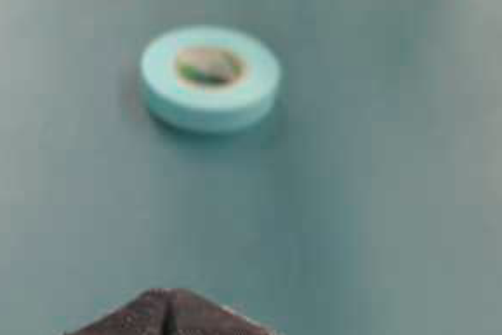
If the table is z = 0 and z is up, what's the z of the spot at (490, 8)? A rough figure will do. 0 in
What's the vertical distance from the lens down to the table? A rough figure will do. 10 in
